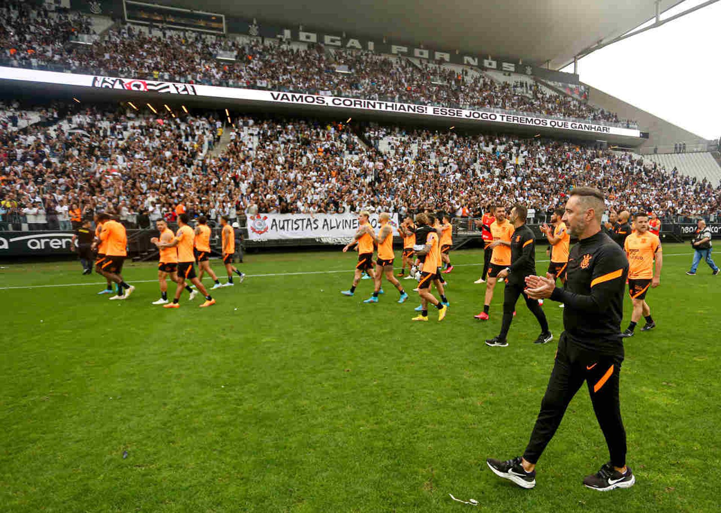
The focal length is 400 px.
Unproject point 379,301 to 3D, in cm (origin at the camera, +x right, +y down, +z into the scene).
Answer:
(45, 108, 959)

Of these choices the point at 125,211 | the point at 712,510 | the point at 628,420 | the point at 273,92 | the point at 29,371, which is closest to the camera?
the point at 712,510

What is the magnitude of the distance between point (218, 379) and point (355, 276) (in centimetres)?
527

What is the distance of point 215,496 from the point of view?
3039 millimetres

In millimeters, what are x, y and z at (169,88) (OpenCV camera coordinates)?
(-11581, -10169, 24016)

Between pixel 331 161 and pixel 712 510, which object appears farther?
pixel 331 161

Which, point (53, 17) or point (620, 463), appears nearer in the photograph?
point (620, 463)

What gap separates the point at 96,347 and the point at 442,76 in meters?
39.3

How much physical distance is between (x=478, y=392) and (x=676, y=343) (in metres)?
4.08

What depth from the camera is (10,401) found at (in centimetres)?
456

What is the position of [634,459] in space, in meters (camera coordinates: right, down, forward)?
(2.37, 1.76, 3.43)

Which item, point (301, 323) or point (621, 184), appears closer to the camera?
point (301, 323)

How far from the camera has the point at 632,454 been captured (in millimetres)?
3490

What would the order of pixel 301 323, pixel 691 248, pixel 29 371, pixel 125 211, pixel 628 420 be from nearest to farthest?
pixel 628 420 → pixel 29 371 → pixel 301 323 → pixel 125 211 → pixel 691 248

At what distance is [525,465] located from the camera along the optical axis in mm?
3057

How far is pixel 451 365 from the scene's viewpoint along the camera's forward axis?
5.53 meters

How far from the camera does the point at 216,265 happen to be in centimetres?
1600

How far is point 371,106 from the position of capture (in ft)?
93.9

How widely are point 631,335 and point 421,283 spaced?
132 inches

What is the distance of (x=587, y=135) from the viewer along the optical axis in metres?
37.4

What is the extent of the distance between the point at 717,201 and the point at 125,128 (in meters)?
45.4

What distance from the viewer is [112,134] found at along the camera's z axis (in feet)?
75.7

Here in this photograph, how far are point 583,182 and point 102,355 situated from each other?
116 ft
